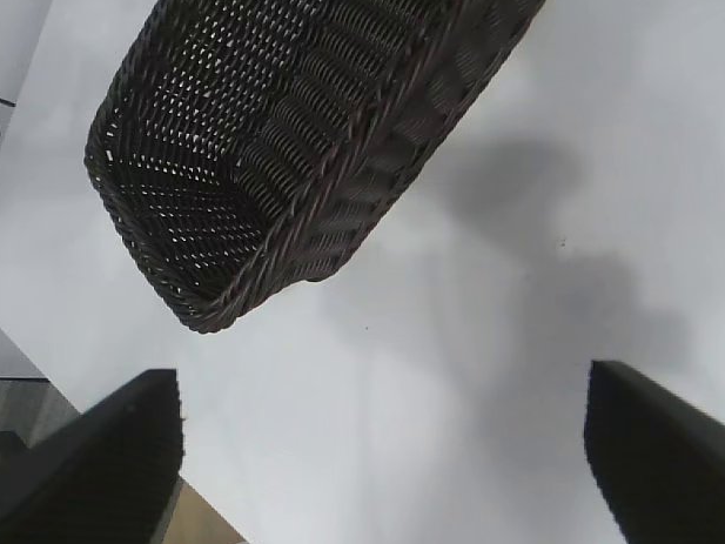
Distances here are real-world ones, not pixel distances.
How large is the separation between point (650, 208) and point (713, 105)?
0.055 metres

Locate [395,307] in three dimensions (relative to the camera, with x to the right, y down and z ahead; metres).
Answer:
(0.019, 0.020, 0.345)

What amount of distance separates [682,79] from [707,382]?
0.142m

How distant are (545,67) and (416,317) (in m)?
0.154

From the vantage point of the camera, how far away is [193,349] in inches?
16.99

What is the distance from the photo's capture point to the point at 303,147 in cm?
40.1

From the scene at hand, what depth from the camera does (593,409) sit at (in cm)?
11.8

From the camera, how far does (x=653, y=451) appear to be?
0.316 ft

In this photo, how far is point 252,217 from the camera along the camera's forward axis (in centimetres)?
41.3

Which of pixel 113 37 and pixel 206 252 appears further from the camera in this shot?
pixel 113 37

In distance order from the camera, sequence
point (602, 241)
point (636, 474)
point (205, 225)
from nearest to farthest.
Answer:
point (636, 474) → point (602, 241) → point (205, 225)

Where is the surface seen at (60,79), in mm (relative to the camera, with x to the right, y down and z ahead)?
(-303, -194, 610)

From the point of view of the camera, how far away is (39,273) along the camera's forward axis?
1.830ft

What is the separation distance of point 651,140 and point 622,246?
0.053 meters

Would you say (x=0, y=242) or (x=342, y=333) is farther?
(x=0, y=242)

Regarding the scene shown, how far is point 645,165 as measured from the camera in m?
0.286

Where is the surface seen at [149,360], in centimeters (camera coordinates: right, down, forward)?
(-15.8, 6.5, 45.5)

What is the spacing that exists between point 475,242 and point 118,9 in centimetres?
45.6

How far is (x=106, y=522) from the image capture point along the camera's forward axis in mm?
94

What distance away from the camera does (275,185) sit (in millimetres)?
408

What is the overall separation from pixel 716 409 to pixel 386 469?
16.1cm

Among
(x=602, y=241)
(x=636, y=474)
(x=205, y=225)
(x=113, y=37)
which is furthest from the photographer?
(x=113, y=37)

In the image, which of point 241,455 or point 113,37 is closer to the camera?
point 241,455
